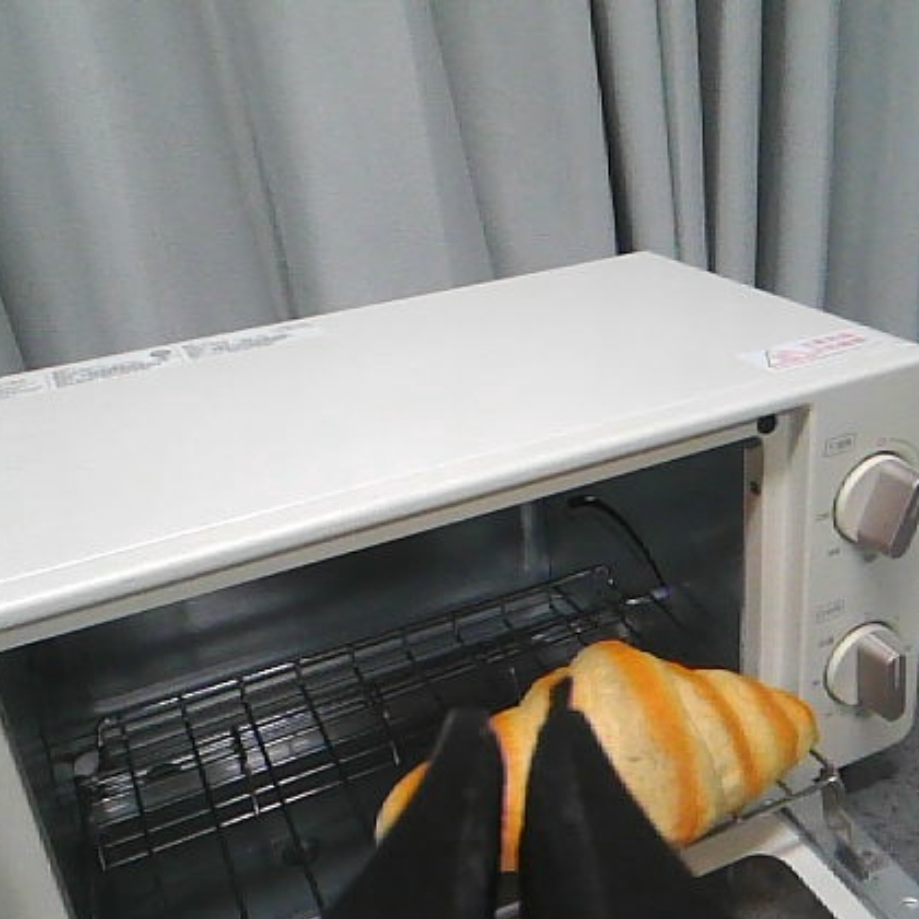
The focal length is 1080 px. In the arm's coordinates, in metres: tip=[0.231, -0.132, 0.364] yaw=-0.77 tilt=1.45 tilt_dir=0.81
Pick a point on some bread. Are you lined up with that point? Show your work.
Bread: pixel (690, 736)
Where the gripper would land if lowered vertically: below the picture
Error right in the picture ≈ 0.049 m
Error up in the picture ≈ 0.177 m
Picture right, in the arm's axes = (cos(yaw), sin(yaw)) = (cos(-0.77), sin(-0.77)) = (0.718, -0.696)
Picture up, in the arm's axes = (-sin(yaw), cos(yaw)) = (0.696, 0.718)
Move = error right * picture right + error up * picture up = 0.049 * (0.718, -0.696) + 0.177 * (0.696, 0.718) = (0.158, 0.093) m
New position = tip + move = (0.231, -0.132) + (0.158, 0.093) = (0.389, -0.039) m
Length of the move = sqrt(0.158^2 + 0.093^2) = 0.183 m
Lined up (within 0.02 m)? 0.183 >= 0.02, so no
